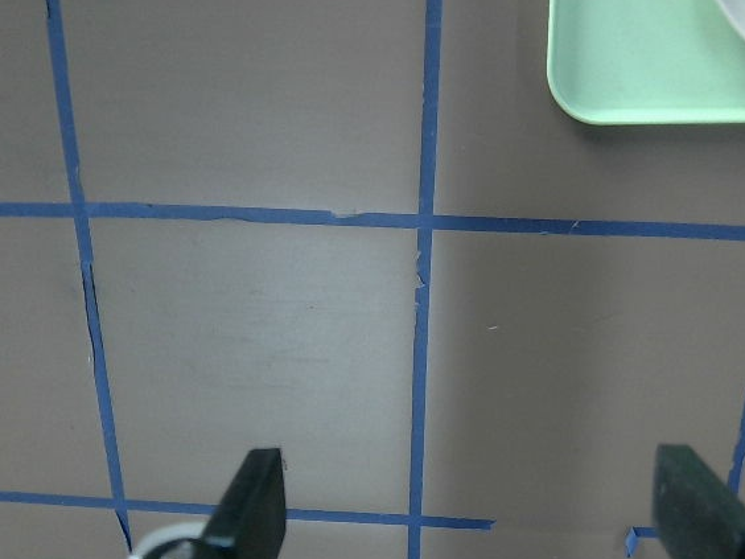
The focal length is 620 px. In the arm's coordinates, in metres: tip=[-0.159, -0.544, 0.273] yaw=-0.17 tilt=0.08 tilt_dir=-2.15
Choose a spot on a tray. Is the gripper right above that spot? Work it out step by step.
Tray: at (630, 58)
Spot straight below the gripper: (461, 256)
Gap right in the picture ≈ 0.103 m
Gap up in the picture ≈ 0.122 m
Picture right, in the arm's axes = (cos(yaw), sin(yaw)) = (cos(-0.17), sin(-0.17)) = (0.986, -0.169)
Picture up, in the arm's axes = (-sin(yaw), cos(yaw)) = (0.169, 0.986)
Move = gap right × picture right + gap up × picture up = 0.103 × (0.986, -0.169) + 0.122 × (0.169, 0.986) = (0.122, 0.103) m
New position = tip + move = (-0.159, -0.544) + (0.122, 0.103) = (-0.037, -0.441) m
Length of the move = √(0.122² + 0.103²) = 0.160 m
Lined up (within 0.02 m)? 0.160 ≥ 0.02, so no
